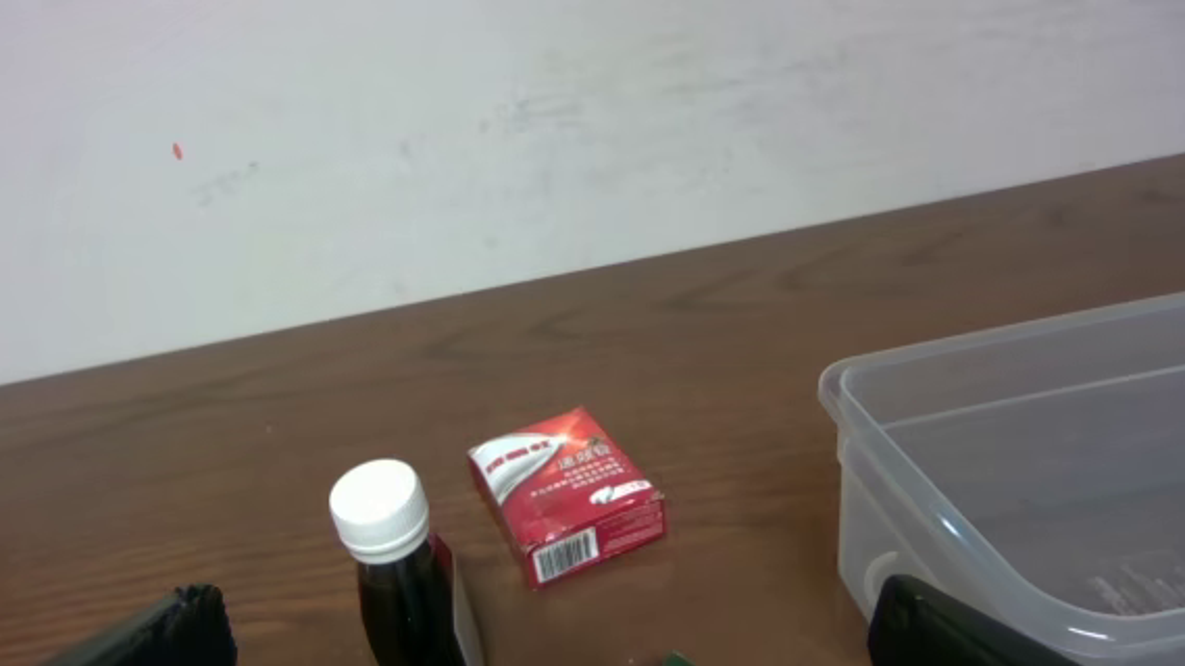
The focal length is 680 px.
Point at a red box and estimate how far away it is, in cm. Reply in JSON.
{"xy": [573, 498], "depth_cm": 31.7}
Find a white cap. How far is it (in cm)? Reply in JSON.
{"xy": [377, 500], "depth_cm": 22.0}
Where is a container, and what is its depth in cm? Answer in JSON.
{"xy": [1017, 427], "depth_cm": 27.9}
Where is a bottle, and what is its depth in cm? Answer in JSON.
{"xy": [419, 625], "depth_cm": 23.1}
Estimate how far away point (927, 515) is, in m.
0.20
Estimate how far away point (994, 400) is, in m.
0.27
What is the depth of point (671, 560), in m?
0.32
